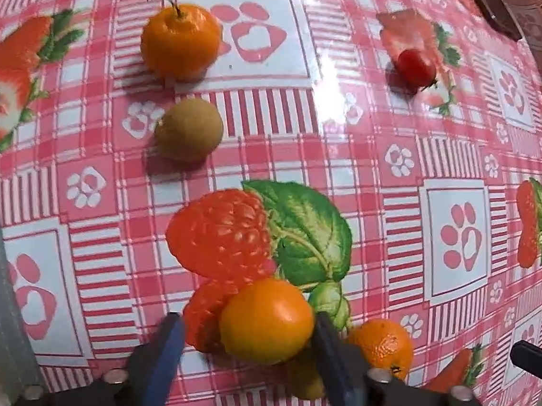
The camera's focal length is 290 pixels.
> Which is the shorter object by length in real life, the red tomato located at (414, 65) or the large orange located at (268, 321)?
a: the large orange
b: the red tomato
b
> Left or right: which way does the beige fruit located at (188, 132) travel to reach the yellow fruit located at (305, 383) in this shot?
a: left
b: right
b
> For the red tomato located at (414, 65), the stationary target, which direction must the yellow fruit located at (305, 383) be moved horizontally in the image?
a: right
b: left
a
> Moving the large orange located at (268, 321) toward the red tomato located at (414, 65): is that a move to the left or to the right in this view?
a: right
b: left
a
